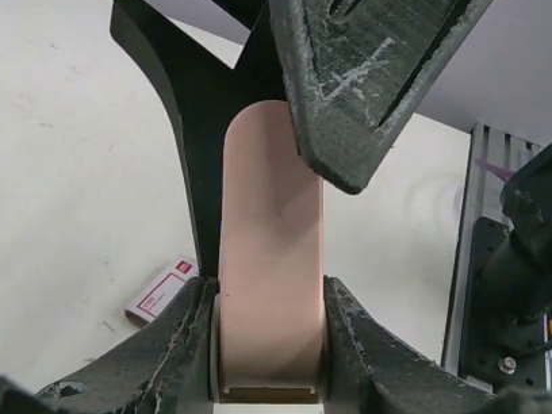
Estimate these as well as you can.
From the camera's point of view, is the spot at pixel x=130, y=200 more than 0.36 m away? Yep
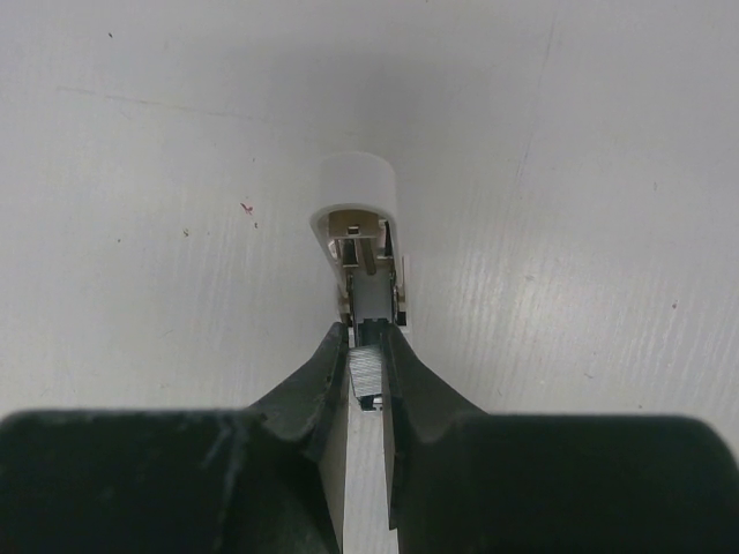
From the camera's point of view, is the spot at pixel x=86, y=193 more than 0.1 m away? Yep
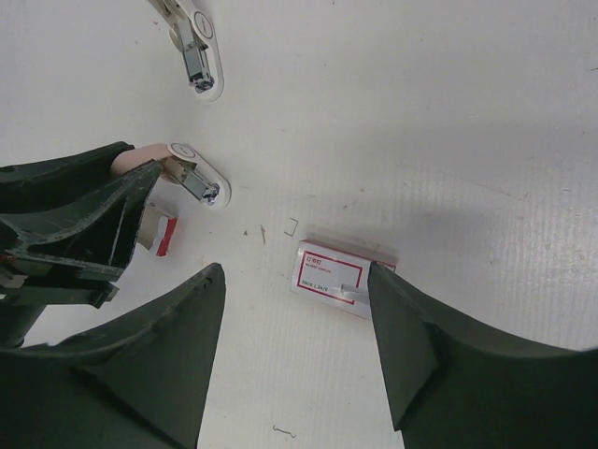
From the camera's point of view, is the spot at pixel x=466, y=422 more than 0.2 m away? Nope
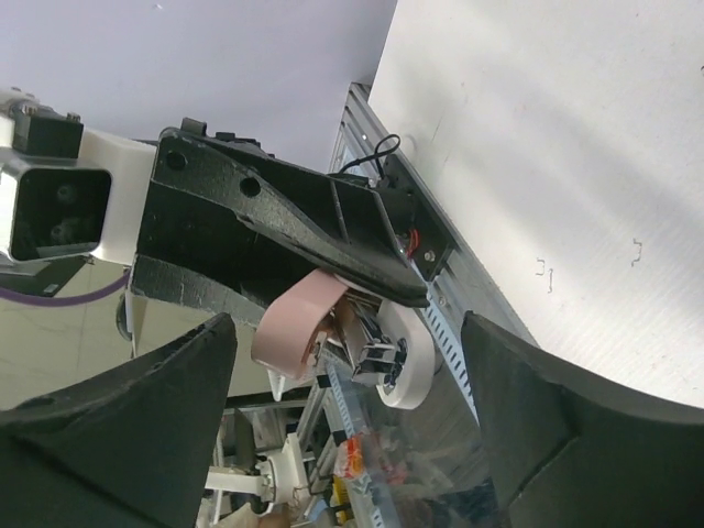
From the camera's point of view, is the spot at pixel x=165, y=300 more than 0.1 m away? Yep
